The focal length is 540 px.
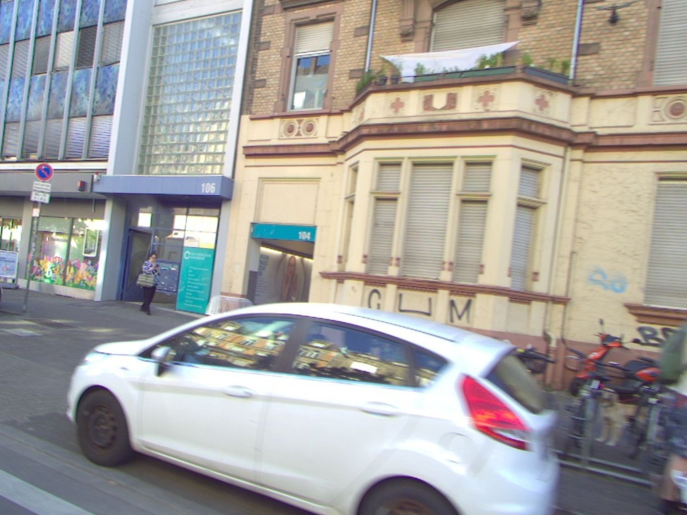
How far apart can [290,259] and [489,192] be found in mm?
7418

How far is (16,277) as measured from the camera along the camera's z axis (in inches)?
721

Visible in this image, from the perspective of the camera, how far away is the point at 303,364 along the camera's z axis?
3508 mm

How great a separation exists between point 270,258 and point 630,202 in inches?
348

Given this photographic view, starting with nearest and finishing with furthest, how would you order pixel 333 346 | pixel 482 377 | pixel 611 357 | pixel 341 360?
pixel 482 377
pixel 333 346
pixel 341 360
pixel 611 357

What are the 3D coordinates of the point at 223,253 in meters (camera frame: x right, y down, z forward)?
(-3.28, -0.12, 14.56)

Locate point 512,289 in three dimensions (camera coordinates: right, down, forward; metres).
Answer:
(3.08, 0.59, 10.45)

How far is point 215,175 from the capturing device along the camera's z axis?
14191mm

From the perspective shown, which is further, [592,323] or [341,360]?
[592,323]

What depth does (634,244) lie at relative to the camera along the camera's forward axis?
1059 cm

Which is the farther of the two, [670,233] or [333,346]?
[670,233]

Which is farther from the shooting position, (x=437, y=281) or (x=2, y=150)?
(x=2, y=150)

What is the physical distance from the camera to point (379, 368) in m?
4.66

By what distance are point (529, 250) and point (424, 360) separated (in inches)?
323

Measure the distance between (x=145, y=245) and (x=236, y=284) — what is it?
558cm

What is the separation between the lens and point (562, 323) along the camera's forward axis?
10.8 meters

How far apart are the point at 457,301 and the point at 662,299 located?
357 cm

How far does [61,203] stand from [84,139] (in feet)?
8.58

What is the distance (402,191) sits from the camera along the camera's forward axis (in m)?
11.3

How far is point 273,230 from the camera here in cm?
1394

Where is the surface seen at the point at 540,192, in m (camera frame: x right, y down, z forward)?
(3.71, -1.18, 10.93)

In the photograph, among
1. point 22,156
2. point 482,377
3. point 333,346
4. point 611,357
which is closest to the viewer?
point 482,377

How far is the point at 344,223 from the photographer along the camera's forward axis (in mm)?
12468
